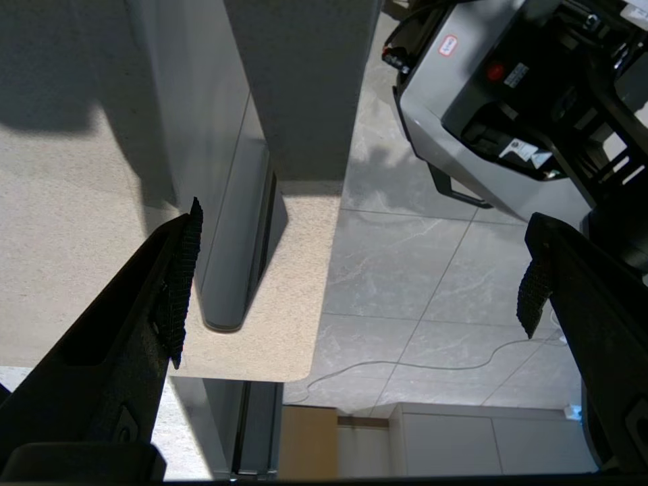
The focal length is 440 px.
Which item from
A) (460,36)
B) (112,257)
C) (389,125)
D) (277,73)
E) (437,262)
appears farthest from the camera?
(437,262)

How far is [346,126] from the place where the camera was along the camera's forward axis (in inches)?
4.11

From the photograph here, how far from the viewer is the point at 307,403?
2128 millimetres

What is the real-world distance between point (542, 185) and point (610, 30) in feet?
0.878

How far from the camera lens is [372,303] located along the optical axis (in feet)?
4.808

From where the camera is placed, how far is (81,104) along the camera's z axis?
107 millimetres

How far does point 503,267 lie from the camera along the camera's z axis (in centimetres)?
126.5

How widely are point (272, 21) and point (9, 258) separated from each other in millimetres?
136

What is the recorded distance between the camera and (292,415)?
2.066m

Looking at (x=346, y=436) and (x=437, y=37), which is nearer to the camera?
(x=437, y=37)

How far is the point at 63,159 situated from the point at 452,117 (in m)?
0.695

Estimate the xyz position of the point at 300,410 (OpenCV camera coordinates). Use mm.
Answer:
(-112, 796, 2052)

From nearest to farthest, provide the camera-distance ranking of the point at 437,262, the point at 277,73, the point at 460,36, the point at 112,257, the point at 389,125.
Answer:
the point at 277,73 < the point at 112,257 < the point at 460,36 < the point at 389,125 < the point at 437,262

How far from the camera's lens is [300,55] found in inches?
3.58

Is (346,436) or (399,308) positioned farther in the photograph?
(346,436)

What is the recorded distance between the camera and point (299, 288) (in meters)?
0.162

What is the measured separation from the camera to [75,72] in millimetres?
101

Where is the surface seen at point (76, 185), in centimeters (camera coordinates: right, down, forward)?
(-7.3, -1.7, 12.7)

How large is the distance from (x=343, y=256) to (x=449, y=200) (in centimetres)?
36.8

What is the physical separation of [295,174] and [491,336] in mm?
1582

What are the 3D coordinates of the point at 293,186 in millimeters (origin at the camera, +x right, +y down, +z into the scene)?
(-8, -16, 121)

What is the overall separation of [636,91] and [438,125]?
0.351m

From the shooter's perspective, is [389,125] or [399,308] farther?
[399,308]
